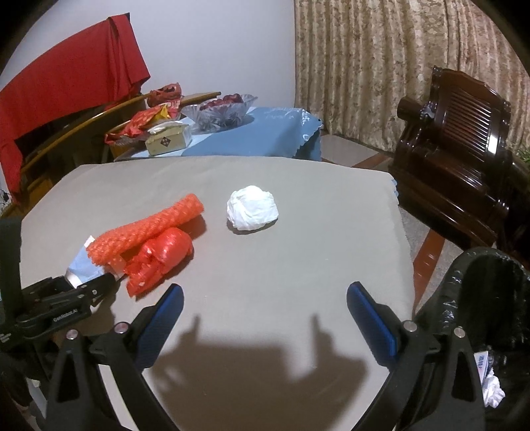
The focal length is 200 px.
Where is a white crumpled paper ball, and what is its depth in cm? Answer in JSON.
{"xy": [252, 212], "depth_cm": 22.8}
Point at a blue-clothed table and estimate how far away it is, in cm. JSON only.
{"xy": [265, 132], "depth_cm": 53.6}
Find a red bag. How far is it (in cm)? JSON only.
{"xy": [159, 260], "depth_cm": 17.7}
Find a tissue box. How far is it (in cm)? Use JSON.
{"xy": [167, 142], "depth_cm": 47.1}
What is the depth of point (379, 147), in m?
1.70
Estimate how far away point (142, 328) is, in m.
0.07
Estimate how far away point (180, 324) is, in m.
0.16
